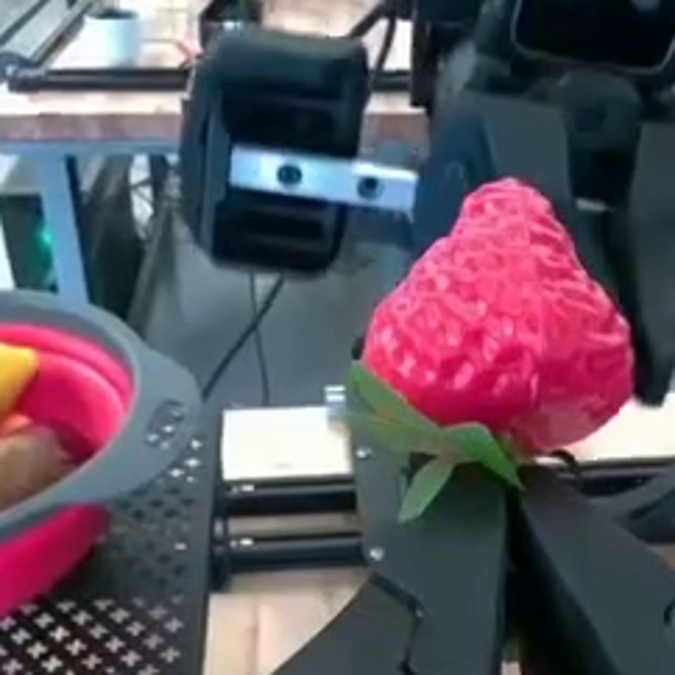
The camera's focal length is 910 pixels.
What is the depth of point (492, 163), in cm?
20.6
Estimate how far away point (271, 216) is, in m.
0.236
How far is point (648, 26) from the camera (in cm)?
23.1
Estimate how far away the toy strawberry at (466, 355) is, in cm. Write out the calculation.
True span ~ 3.3 cm
Opposite edges: (360, 426), (588, 276)
Span in the image = sqrt((588 - 360)**2 + (426 - 276)**2) = 273 px
Depth = focal length * true span / span in the image = 910 * 3.3 / 273 = 11.0 cm
